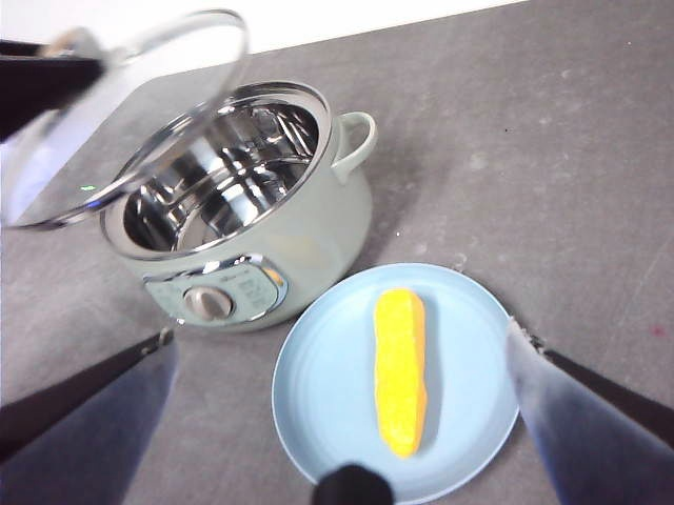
Prompt: What's the depth to the spot at (179, 290) in centimeters?
Response: approx. 39.0 centimetres

Prompt: What's the depth to the spot at (237, 250) in centimeters?
Response: approx. 37.1 centimetres

Prompt: What's the depth to the spot at (251, 283) in centimeters?
Response: approx. 38.7 centimetres

Prompt: What's the depth to the spot at (3, 267) in centimeters?
Response: approx. 71.5 centimetres

